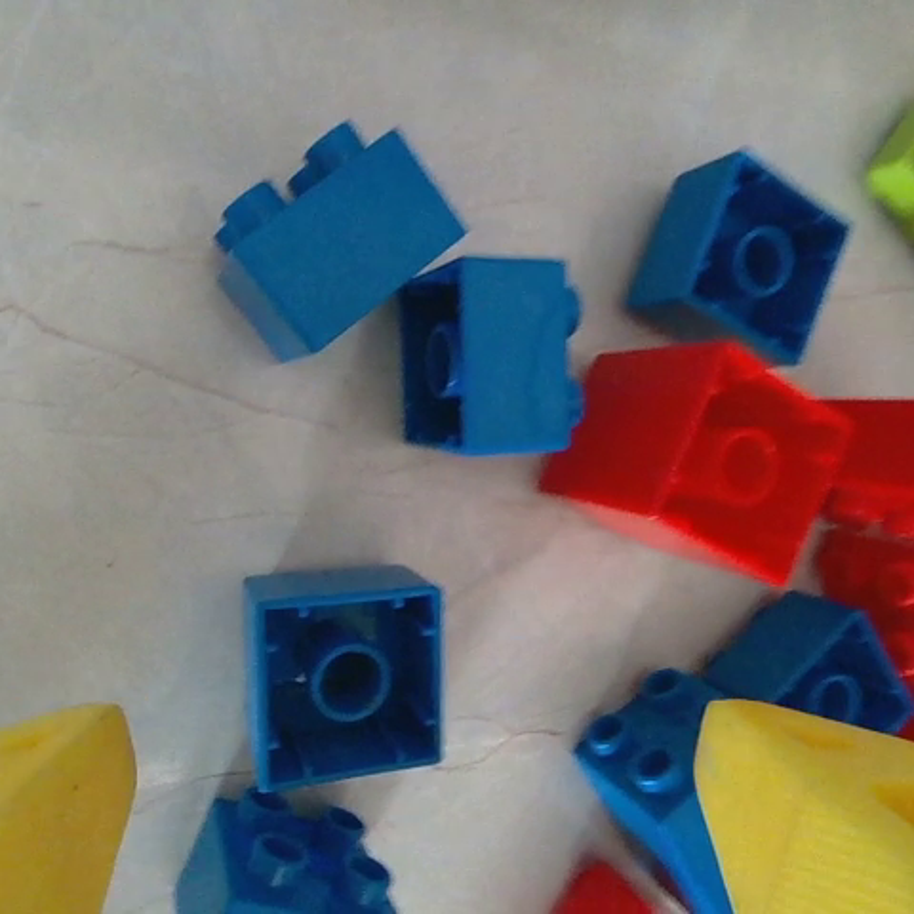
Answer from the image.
end effector to the upturned blue brick near (343, 671) axial (cm) = 3.3
hand lateral shift for the upturned blue brick near (343, 671) (cm; count left as positive) = 1.2
